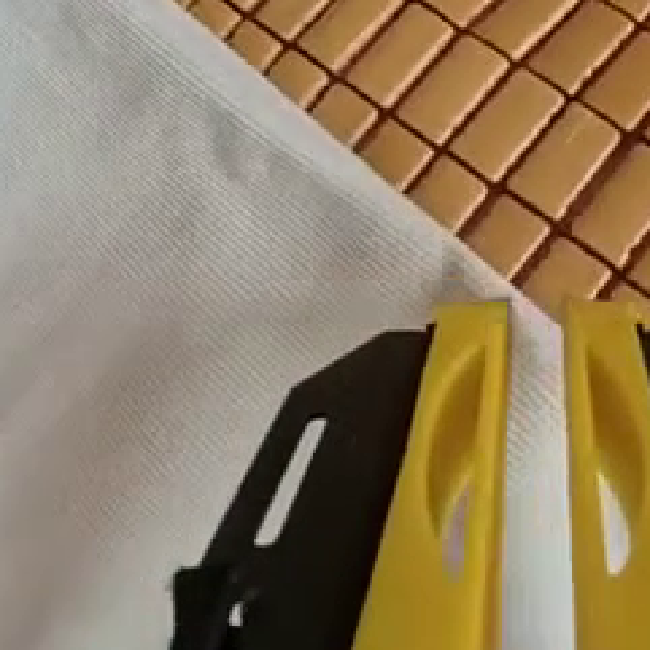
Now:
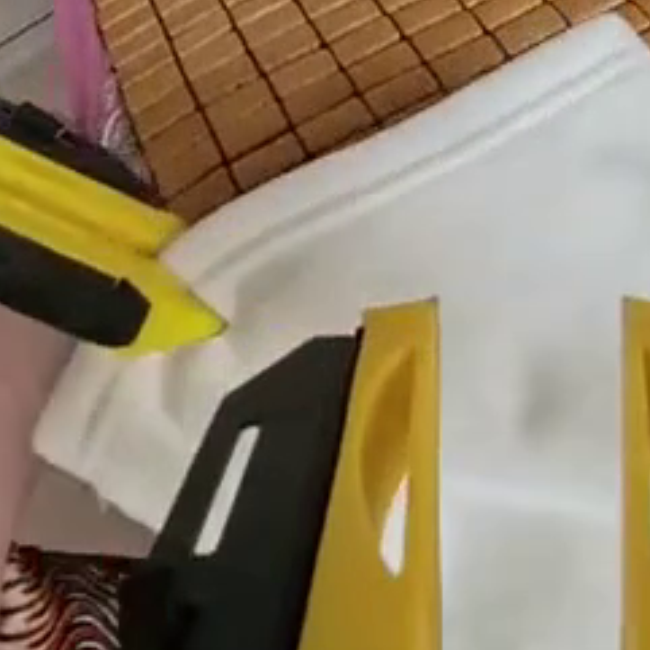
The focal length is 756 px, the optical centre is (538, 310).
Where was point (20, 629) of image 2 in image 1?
out of view
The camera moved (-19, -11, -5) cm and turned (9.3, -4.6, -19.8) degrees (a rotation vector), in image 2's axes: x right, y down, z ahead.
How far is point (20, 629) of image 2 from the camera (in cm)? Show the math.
Match in image 1: out of view, so can't triangulate
Depth ≈ 31.3 cm
